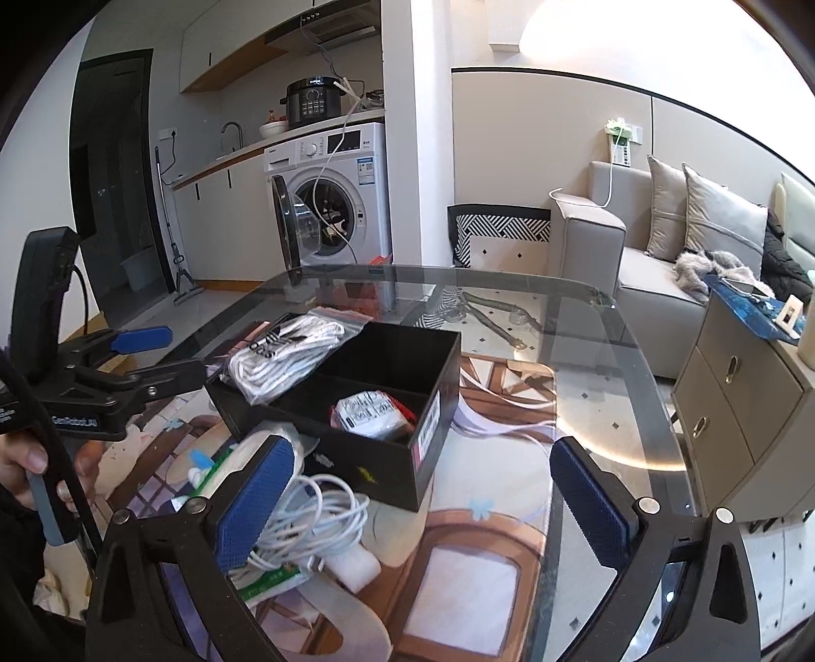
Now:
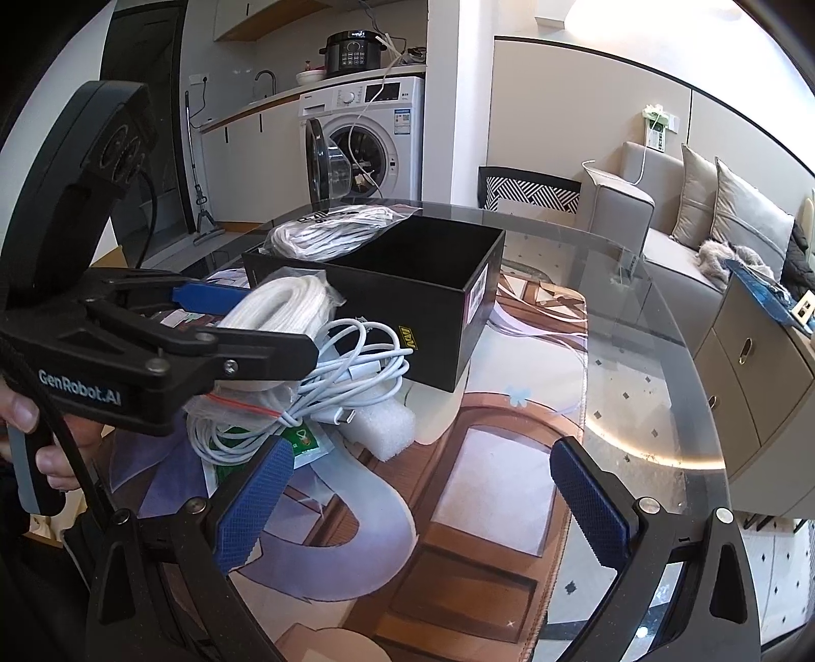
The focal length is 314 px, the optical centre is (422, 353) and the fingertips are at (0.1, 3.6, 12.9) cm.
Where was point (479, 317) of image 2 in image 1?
[438, 432]
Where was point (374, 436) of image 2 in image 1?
[342, 577]
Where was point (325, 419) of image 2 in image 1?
[300, 564]
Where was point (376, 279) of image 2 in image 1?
[330, 432]
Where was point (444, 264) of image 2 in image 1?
[404, 369]
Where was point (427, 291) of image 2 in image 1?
[376, 447]
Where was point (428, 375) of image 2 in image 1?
[392, 500]
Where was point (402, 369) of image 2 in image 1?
[361, 522]
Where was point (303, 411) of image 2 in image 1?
[280, 560]
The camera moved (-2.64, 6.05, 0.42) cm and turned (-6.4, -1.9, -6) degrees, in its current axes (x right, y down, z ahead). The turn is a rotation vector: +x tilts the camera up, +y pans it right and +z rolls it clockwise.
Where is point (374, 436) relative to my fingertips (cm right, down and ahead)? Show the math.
Same point in image 1: (342, 577)
Lens distortion: too large to triangulate
Depth ≈ 13.9 cm
Right of the camera = (x - centre x) * depth / focal length = (374 - 422) * 13.9 / 314 = -2.1 cm
Down from the camera = (y - centre y) * depth / focal length = (436 - 353) * 13.9 / 314 = 3.7 cm
Offset = (right, down, depth) - fingertips = (-2.1, 3.7, 13.9) - (0.1, 3.6, 12.9) = (-2.2, 0.1, 1.0) cm
Would closing now pinch that exact spot? maybe
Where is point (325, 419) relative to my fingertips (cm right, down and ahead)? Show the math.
Same point in image 1: (300, 564)
Lens distortion: too large to triangulate
Depth ≈ 14.1 cm
Right of the camera ≈ -4.6 cm
Down from the camera ≈ 3.1 cm
Offset = (right, down, depth) - fingertips = (-4.6, 3.1, 14.1) - (0.1, 3.6, 12.9) = (-4.7, -0.5, 1.2) cm
Would closing now pinch that exact spot? maybe
